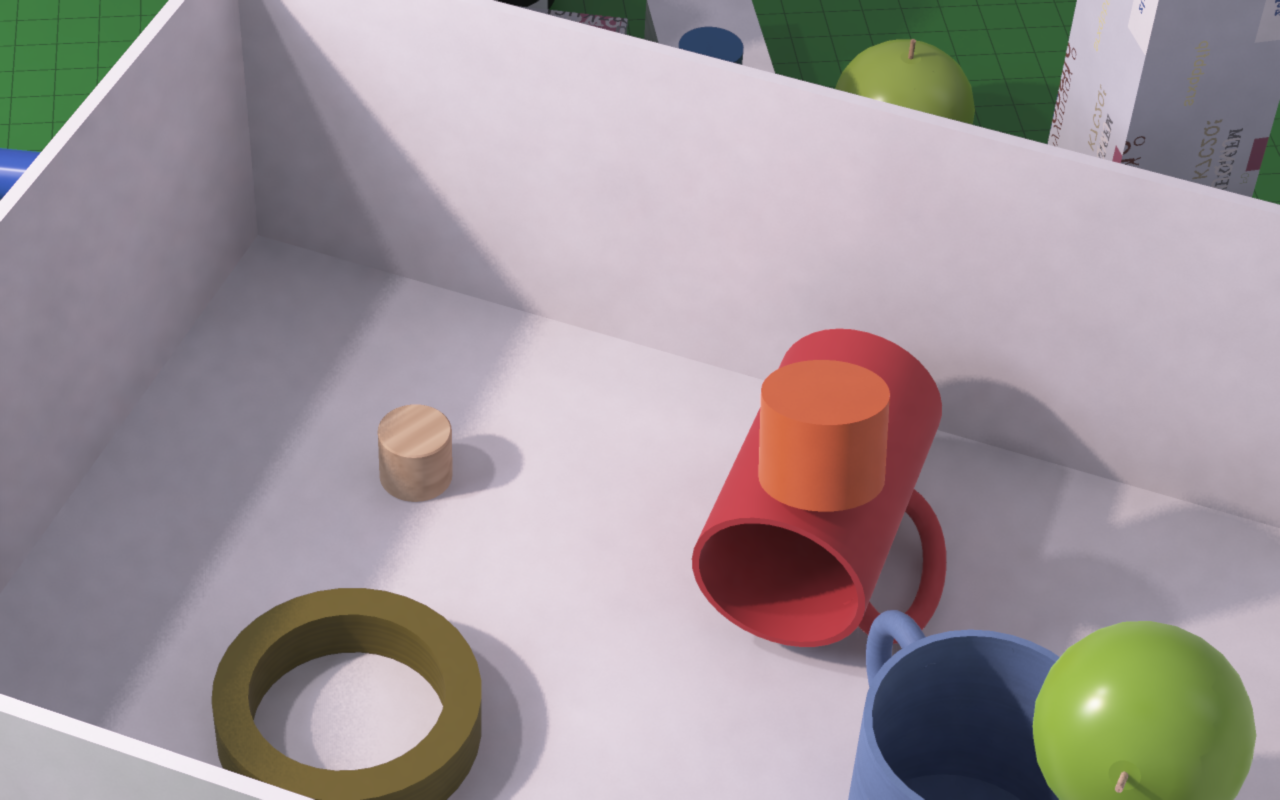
Work out how far the cylinder at (823, 435) is from the camera's viewpoint.
a. 64 in
b. 37 in
c. 111 in
b
What is the Euclidean distance between the cylinder at (823, 435) and the mug at (792, 568)?
a. 8 in
b. 15 in
c. 5 in
c
What's the range from the camera to point (536, 87)?
a. 15 in
b. 25 in
c. 43 in
c
Who's farther from the camera here, point (878, 67) or the mug at (792, 568)?
a. point (878, 67)
b. the mug at (792, 568)
a
If you stretched a string from point (348, 465) straight to point (552, 19), how long would it be?
a. 3 in
b. 8 in
c. 5 in
b
Is point (348, 465) less than 60 in out from the lens?
a. Yes
b. No
a
Camera distance of point (273, 444)?
a. 44 in
b. 23 in
a
